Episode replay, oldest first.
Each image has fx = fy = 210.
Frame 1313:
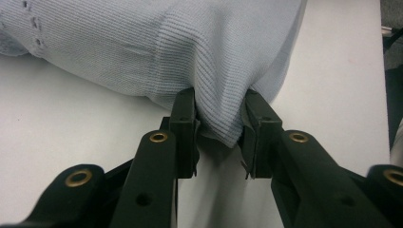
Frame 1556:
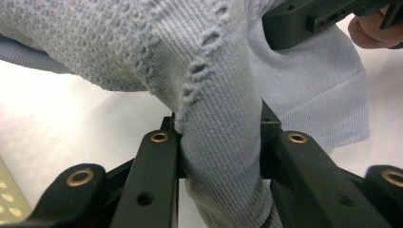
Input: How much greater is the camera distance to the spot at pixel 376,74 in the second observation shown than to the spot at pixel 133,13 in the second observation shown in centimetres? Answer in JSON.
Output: {"estimate_cm": 16.2}
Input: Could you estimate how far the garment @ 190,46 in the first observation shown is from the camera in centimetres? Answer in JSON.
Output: {"estimate_cm": 8.5}
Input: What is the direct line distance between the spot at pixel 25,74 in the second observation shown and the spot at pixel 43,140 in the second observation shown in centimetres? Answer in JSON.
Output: {"estimate_cm": 11.4}
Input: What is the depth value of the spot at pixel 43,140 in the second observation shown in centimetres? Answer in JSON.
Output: {"estimate_cm": 20.3}
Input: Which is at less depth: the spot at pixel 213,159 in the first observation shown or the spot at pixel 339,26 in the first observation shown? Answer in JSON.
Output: {"estimate": "spot at pixel 213,159 in the first observation shown"}
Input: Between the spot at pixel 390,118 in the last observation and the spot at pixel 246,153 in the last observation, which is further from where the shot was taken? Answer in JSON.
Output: {"estimate": "spot at pixel 390,118 in the last observation"}
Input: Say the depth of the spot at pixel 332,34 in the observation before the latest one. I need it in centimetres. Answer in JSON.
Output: {"estimate_cm": 13.8}
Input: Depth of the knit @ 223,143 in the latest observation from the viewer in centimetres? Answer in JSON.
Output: {"estimate_cm": 6.8}
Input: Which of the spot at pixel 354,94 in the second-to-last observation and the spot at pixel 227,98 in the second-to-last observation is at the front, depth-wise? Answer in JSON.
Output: {"estimate": "spot at pixel 227,98 in the second-to-last observation"}
